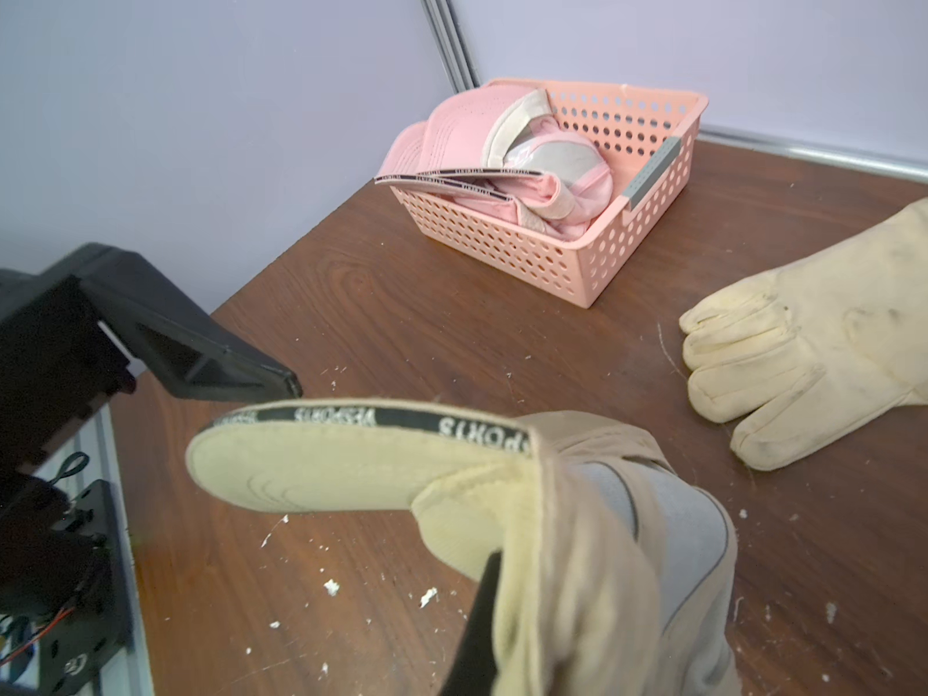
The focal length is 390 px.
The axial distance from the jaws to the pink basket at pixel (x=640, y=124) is 41.4 cm.
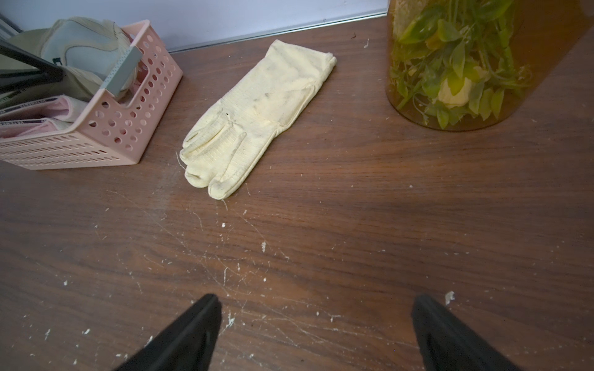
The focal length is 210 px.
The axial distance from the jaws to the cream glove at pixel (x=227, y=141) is 21.3 cm.
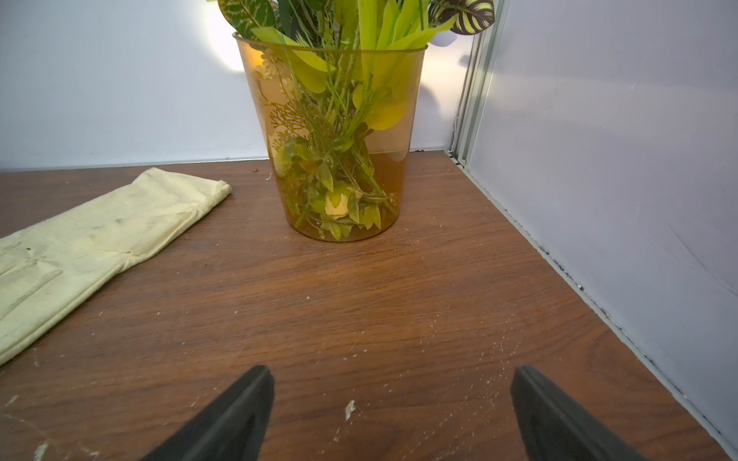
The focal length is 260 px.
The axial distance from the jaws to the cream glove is 16.3 cm.
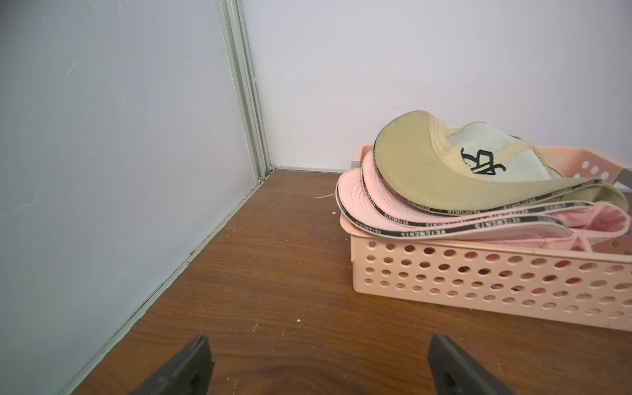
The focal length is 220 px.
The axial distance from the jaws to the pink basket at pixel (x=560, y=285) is 7.2 cm.
